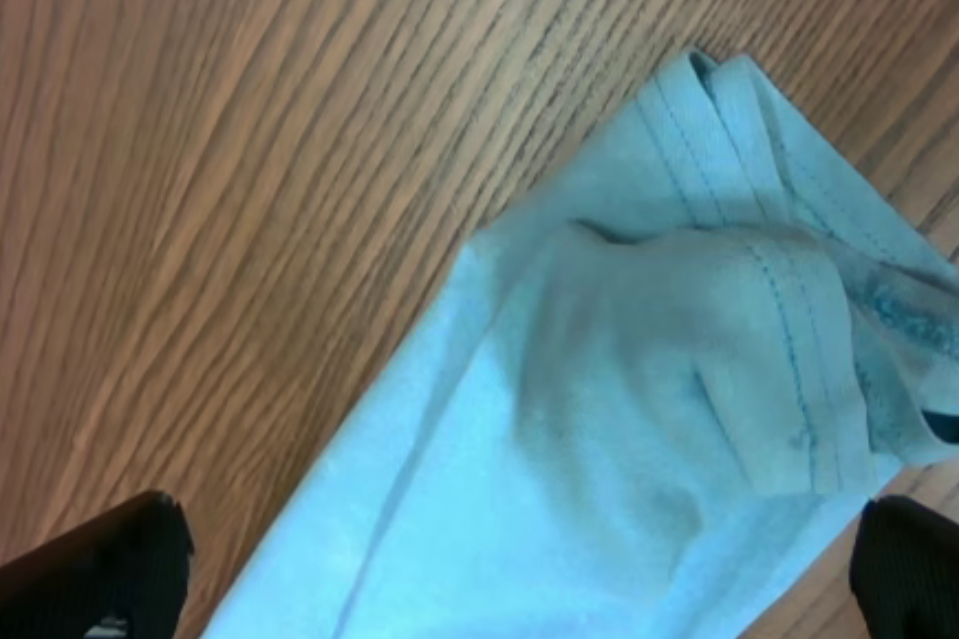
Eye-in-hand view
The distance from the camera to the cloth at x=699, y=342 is 15.9 centimeters.
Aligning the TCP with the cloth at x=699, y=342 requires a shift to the right.
